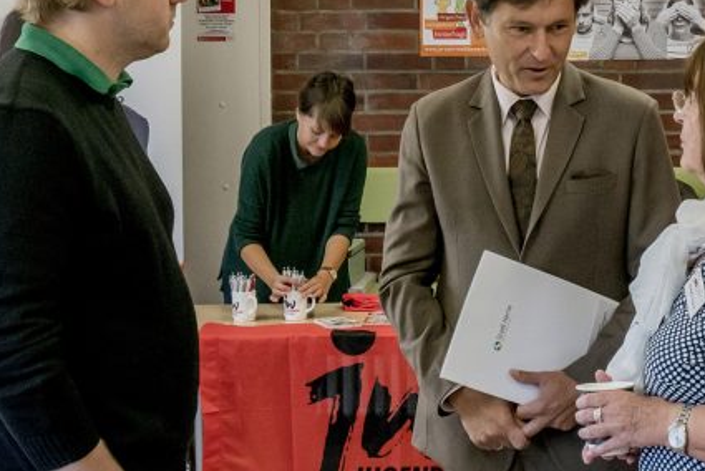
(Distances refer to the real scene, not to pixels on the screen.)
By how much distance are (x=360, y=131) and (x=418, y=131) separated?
3387 millimetres

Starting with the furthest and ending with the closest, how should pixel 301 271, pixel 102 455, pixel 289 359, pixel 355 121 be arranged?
pixel 355 121 → pixel 301 271 → pixel 289 359 → pixel 102 455

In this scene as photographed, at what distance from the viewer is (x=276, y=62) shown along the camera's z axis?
5.71m

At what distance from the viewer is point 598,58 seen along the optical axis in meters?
5.70

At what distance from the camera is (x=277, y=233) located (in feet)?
14.8

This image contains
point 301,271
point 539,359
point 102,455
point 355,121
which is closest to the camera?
point 102,455

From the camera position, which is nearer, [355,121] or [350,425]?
[350,425]

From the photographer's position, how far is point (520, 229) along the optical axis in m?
2.25

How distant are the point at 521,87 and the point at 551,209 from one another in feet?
0.74

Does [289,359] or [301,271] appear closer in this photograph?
[289,359]

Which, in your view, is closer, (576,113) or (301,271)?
(576,113)

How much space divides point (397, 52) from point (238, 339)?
2237 millimetres

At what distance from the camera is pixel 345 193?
14.7 ft

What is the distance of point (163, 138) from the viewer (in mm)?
5006

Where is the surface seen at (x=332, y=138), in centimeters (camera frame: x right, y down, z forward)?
(-7, -32, 429)

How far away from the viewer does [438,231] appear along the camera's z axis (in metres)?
2.37

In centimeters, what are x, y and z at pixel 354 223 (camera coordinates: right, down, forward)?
(1, -4, 451)

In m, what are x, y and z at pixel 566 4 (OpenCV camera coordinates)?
(0.36, -0.39, 2.21)

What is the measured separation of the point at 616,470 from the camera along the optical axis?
218 centimetres

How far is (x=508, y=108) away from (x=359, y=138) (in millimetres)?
2318

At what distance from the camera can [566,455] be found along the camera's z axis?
2198 millimetres

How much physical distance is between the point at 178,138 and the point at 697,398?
3571 mm

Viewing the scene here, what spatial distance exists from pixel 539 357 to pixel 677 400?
481 millimetres
